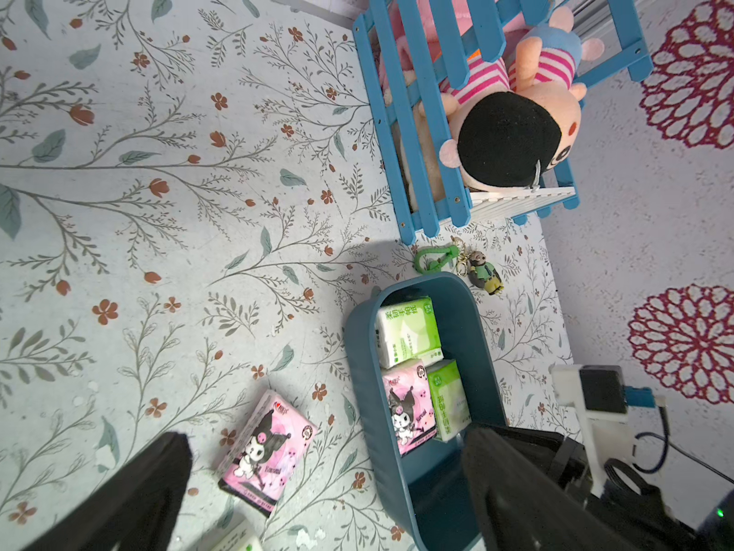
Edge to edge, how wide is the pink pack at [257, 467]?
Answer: Approximately 5.4 centimetres.
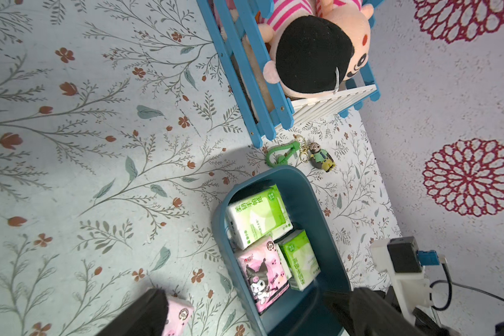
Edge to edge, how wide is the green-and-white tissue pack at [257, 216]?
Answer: Approximately 5.1 centimetres.
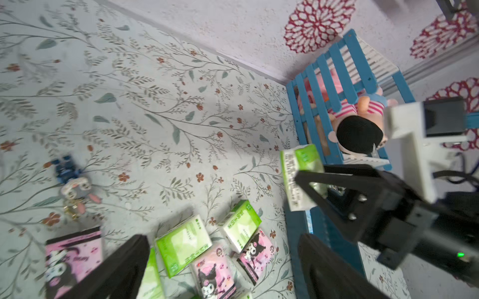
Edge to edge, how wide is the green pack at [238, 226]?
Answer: Approximately 7.4 centimetres.
